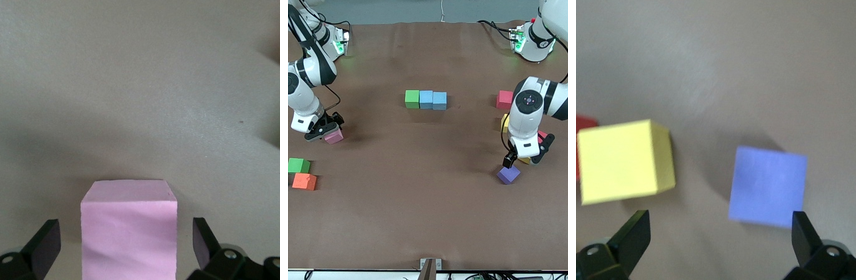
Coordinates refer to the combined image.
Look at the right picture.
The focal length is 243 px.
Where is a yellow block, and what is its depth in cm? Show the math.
Position in the image: (622, 161)
Edges: (619, 123), (630, 198)
Span in pixels = √((630 - 619)² + (198 - 123)²) = 76 px
Actual span ≈ 6.3 cm
Depth = focal length · actual span / span in pixels = 243 · 6.3 / 76 = 20.1 cm
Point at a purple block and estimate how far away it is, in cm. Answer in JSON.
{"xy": [767, 184], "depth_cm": 20.1}
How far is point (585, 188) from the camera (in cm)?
19.8
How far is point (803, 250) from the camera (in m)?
0.124
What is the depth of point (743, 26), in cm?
27.6
